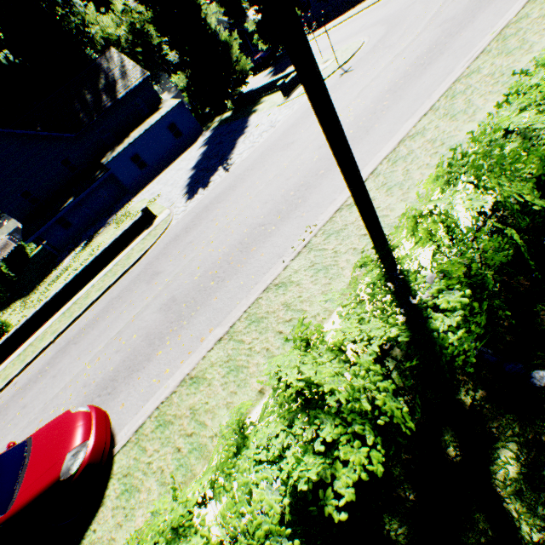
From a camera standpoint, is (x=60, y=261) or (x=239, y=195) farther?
(x=60, y=261)

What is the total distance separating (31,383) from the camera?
10414mm

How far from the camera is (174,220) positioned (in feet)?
46.1

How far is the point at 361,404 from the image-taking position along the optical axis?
2285 millimetres

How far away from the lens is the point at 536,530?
233cm

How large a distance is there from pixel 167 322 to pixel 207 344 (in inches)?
87.6

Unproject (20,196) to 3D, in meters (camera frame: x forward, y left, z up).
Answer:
(27.33, 25.32, 7.64)

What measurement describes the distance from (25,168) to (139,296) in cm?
2798

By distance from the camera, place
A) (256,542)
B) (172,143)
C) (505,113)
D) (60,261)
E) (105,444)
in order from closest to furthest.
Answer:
(256,542) → (505,113) → (105,444) → (60,261) → (172,143)

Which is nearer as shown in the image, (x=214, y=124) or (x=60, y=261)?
(x=60, y=261)

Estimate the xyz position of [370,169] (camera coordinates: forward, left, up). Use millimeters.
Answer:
(7160, -2584, 2696)

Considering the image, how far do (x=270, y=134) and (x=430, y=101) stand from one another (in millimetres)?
8570

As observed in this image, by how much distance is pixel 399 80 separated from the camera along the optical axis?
1016cm

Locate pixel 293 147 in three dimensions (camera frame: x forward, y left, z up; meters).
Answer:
(11.61, -0.89, 5.31)

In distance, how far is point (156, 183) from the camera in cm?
2466

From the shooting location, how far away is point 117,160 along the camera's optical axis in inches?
1050

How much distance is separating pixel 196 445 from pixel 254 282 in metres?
3.64

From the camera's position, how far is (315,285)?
553cm

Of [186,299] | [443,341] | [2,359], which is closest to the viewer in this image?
[443,341]

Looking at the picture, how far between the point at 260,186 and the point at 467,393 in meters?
9.54

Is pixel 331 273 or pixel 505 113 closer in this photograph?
pixel 505 113

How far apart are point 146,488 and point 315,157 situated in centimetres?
1006

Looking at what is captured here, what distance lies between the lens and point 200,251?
9852mm
